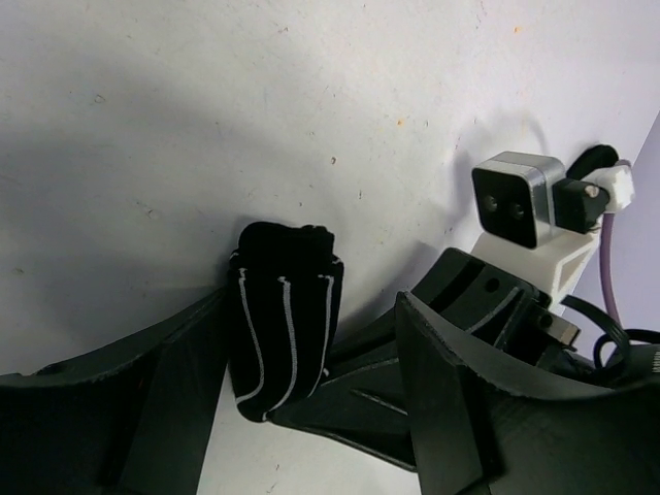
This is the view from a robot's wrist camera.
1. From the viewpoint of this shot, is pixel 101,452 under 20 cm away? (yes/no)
Yes.
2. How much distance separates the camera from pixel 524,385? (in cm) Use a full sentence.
The range from the camera to pixel 524,385 is 6.7 cm.
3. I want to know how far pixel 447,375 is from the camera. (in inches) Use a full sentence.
Along the camera's viewing axis, pixel 447,375 is 3.3 in out.
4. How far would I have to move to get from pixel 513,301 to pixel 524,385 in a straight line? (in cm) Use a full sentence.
Going straight from pixel 513,301 to pixel 524,385 covers 11.9 cm.
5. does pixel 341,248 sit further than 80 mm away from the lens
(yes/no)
Yes.
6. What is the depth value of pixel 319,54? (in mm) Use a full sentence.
From the viewpoint of this photo, pixel 319,54 is 143 mm away.
